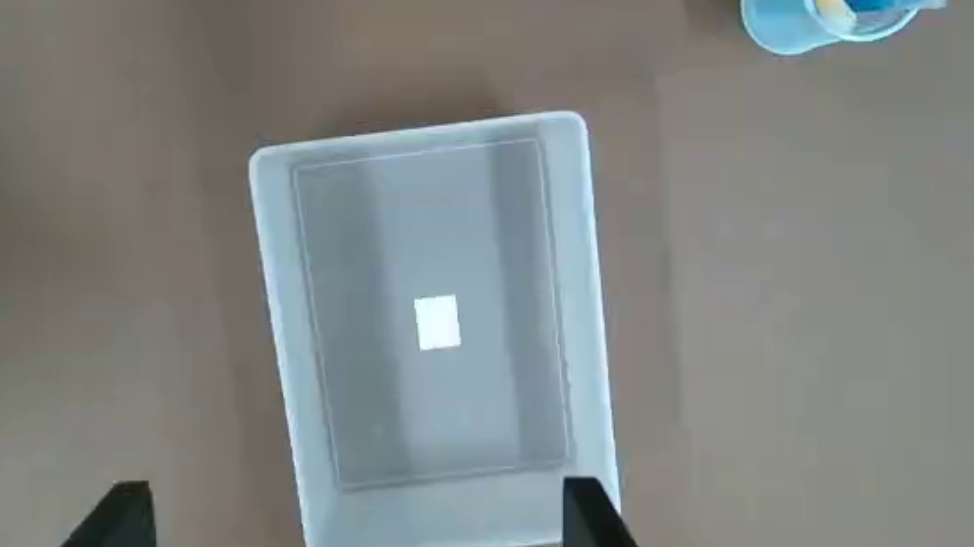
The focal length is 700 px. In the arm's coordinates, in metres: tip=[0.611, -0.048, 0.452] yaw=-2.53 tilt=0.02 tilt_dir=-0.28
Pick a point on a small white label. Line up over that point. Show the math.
Small white label: pixel (438, 325)
Going straight down, the gripper lands at: (401, 252)
Error right in the picture ≈ 0.032 m
Error up in the picture ≈ -0.064 m
Picture right, in the arm's axes = (cos(yaw), sin(yaw)) = (cos(-2.53), sin(-2.53)) = (-0.819, -0.574)
Picture up, in the arm's axes = (-sin(yaw), cos(yaw)) = (0.574, -0.819)
Move = error right × picture right + error up × picture up = 0.032 × (-0.819, -0.574) + (-0.064) × (0.574, -0.819) = (-0.063, 0.034) m
Goal = tip + move = (0.611, -0.048) + (-0.063, 0.034) = (0.548, -0.014) m
Distance to move = √((-0.063)² + 0.034²) = 0.072 m
Lined up to begin with (within 0.02 m)? 0.072 ≥ 0.02, so no
